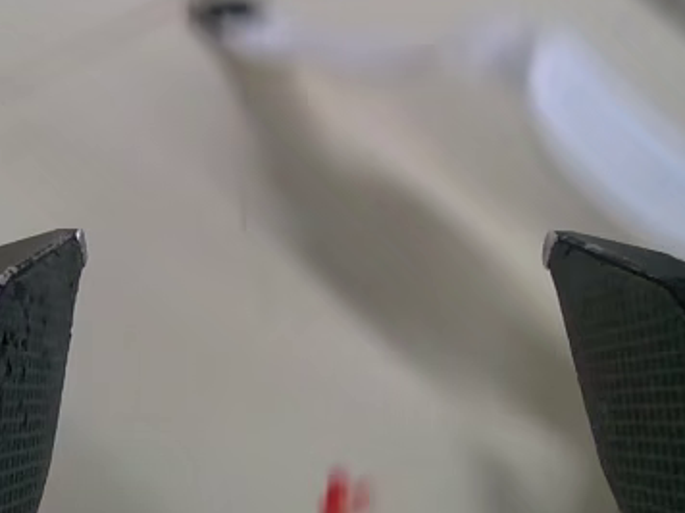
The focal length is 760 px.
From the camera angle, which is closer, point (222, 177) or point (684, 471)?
point (684, 471)

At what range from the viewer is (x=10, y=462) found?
7.0cm

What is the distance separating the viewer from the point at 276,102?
0.758ft

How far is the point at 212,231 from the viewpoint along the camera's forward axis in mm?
191

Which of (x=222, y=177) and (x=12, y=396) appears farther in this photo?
(x=222, y=177)

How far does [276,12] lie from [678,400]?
8.37 inches

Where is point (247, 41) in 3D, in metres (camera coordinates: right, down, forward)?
(-0.031, -0.071, 0.243)

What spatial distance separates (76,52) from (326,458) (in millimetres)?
136

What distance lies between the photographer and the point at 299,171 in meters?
0.216

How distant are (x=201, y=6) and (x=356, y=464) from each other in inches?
6.25

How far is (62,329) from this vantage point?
3.55 inches

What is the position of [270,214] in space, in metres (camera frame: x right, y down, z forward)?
(-0.020, -0.011, 0.203)

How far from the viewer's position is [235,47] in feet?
0.786

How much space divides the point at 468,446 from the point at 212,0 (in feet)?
0.540

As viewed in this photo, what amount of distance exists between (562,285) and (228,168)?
0.124 meters

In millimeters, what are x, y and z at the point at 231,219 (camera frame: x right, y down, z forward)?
(-29, -10, 196)

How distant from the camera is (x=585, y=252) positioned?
9.6cm

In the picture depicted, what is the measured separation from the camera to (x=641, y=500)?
0.084 m

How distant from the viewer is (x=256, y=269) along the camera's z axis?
18.9cm

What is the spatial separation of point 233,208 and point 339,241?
3.0 centimetres
